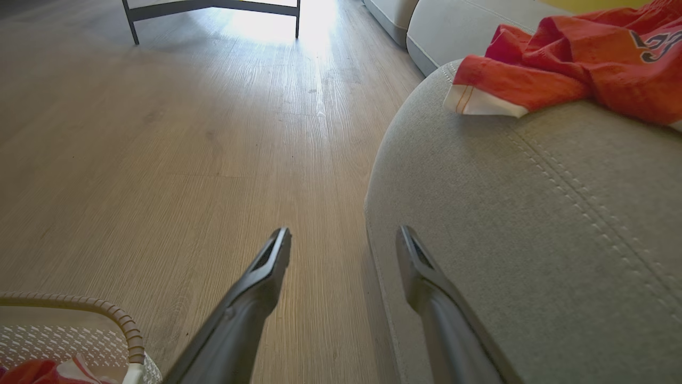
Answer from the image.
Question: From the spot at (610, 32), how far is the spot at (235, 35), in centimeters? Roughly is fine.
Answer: 137 centimeters

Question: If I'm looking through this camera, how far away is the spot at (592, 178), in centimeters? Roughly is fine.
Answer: 13 centimeters

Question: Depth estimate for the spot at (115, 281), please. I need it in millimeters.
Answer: 377 millimeters

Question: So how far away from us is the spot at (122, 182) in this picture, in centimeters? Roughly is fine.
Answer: 51 centimeters

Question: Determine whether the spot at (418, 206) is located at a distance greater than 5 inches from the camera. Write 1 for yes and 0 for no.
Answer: 1

